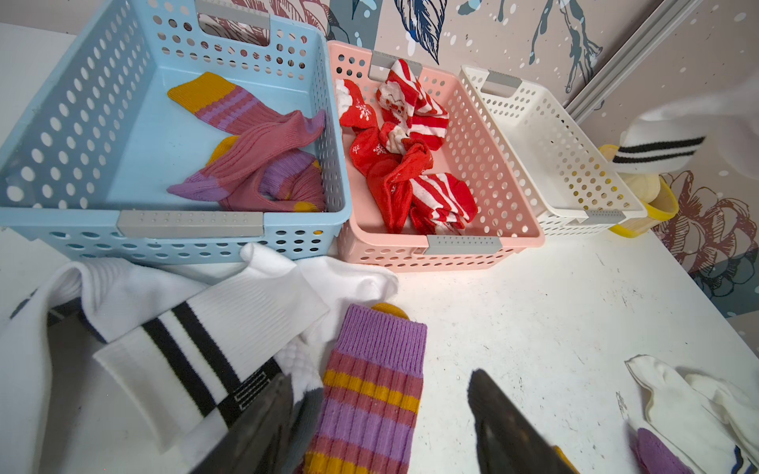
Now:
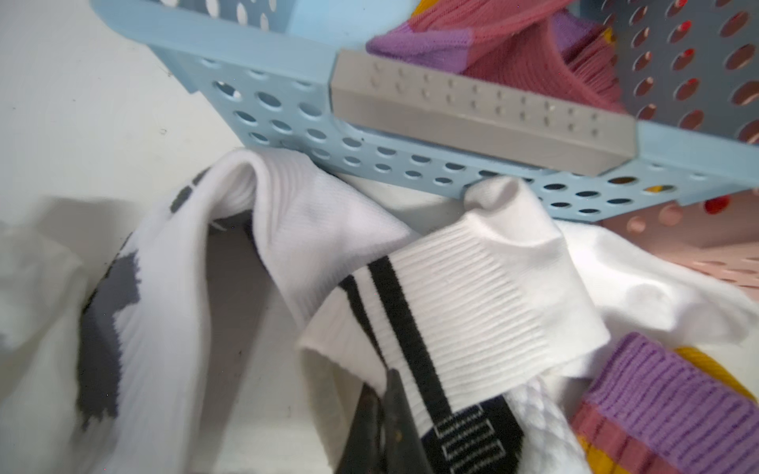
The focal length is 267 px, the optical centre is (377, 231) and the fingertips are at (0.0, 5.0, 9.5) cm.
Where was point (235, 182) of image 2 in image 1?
[66, 280]
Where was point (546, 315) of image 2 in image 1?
[288, 308]
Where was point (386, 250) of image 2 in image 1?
[186, 298]
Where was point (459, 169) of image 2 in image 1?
[226, 245]
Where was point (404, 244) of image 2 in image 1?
[200, 292]
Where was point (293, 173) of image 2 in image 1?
[110, 269]
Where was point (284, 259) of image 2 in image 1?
[107, 319]
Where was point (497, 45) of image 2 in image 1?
[240, 182]
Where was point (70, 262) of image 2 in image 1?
out of view
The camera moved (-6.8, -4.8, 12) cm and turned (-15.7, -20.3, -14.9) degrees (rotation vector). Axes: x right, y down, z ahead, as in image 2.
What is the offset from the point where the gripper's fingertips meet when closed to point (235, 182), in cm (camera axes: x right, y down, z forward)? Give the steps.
Match in image 1: (66, 280)
Lens distortion: small, but non-square pixels can throw off triangulation
Depth ≈ 7.9 cm
Right of the camera = (x − centre x) × depth ÷ focal length = (235 − 377) × 7.9 ÷ 267 = -4.2 cm
Down from the camera = (y − centre y) × depth ÷ focal length = (182 − 231) × 7.9 ÷ 267 = -1.4 cm
Offset = (right, down, depth) − fingertips = (-4.2, -1.4, 7.9) − (0.0, 5.0, 9.5) = (-4.2, -6.4, -1.6) cm
Between the fingers? no
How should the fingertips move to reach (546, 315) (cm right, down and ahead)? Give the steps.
Match in image 1: (288, 308)
Lens distortion: small
Without the rotation = (288, 308) rotated by (15.7, 20.3, 14.9) degrees = (380, 219)
Shift in x = 380 − 546 = -166 px
Pixels from centre = 380 − 377 = 3 px
Depth = (focal length × move right − pixels from centre × move ahead) ÷ shift = (267 × (-6.8) − 3 × 12) ÷ (-166) = (-1815.6 − 36) ÷ (-166) = -1851.6 ÷ (-166) = 11.2 cm
Right of the camera ≈ 7.1 cm
Down from the camera ≈ 3.3 cm
Offset = (right, down, depth) − fingertips = (7.1, 3.3, 11.2) − (0.0, 5.0, 9.5) = (7.1, -1.7, 1.7) cm
Between the fingers? no
